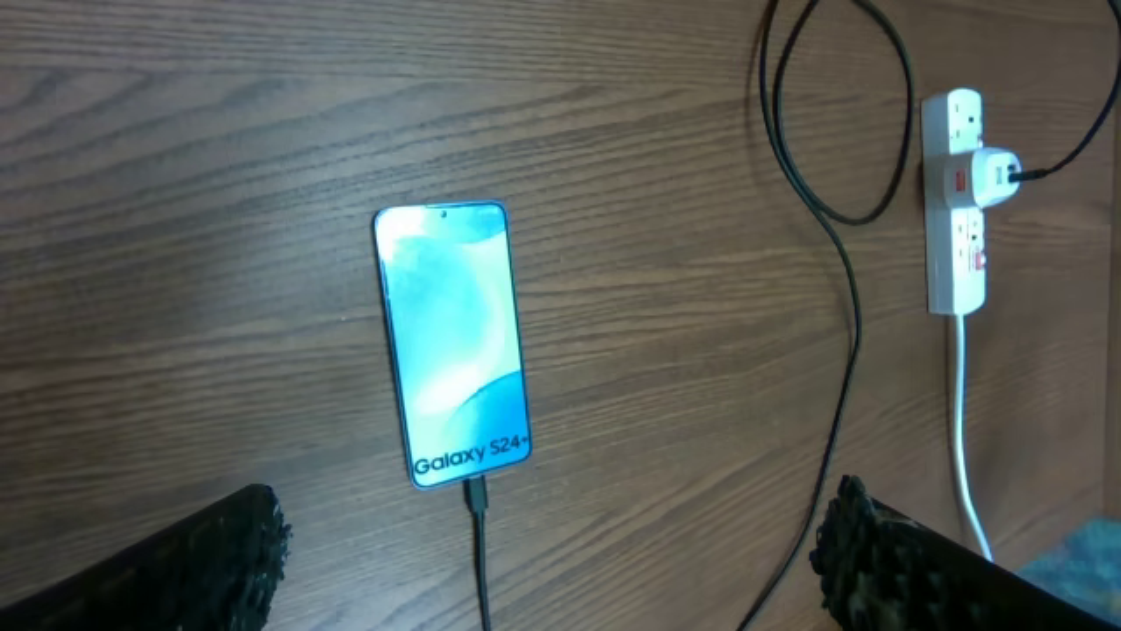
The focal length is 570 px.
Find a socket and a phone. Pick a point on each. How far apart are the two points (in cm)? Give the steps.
Socket: at (955, 260), depth ≈ 52.5 cm
Phone: at (442, 242), depth ≈ 31.6 cm
Offset across the image ≈ 43.3 cm
Depth offset = 52.5 - 31.6 = 20.9 cm
Total distance = sqrt(offset across the image^2 + depth offset^2) = sqrt(43.3^2 + 20.9^2) = 48.1 cm
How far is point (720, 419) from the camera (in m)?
0.436
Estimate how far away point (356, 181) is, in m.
0.301
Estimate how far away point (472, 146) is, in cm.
32.8
